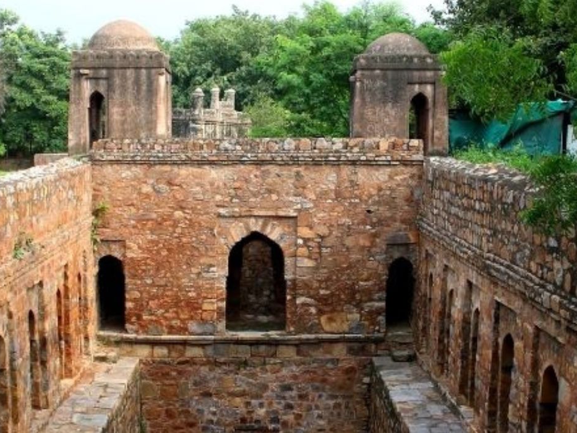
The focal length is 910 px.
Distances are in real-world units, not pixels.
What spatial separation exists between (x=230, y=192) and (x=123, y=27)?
3.87 m

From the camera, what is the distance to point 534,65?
4.51 m

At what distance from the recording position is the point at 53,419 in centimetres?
1036

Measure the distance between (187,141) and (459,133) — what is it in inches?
270

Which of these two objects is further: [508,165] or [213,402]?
[213,402]

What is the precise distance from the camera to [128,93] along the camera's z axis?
573 inches

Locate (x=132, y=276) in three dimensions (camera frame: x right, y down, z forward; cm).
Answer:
(-235, 91, 1362)

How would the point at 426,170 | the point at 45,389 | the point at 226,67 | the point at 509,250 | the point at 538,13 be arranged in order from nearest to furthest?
the point at 538,13 → the point at 509,250 → the point at 45,389 → the point at 426,170 → the point at 226,67

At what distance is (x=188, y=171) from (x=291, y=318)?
2711 millimetres

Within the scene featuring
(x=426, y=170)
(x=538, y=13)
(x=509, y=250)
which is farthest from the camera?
(x=426, y=170)

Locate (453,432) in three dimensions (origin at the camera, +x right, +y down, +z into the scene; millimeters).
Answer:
(1781, 2331, 9753)

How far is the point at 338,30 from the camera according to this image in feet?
72.0

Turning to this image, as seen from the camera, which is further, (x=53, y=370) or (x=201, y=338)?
(x=201, y=338)

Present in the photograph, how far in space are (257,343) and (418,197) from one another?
3278 millimetres

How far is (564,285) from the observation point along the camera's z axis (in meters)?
6.47

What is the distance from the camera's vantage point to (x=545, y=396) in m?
7.32

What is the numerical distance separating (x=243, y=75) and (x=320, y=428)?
27.9 metres

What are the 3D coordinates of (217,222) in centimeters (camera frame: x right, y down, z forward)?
(-105, 10, 1347)

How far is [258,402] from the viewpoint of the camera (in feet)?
45.3

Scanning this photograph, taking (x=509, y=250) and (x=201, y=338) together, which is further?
(x=201, y=338)

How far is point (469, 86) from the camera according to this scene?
4.58m

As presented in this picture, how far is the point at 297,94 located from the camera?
2078 centimetres

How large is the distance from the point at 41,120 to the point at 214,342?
20084 mm
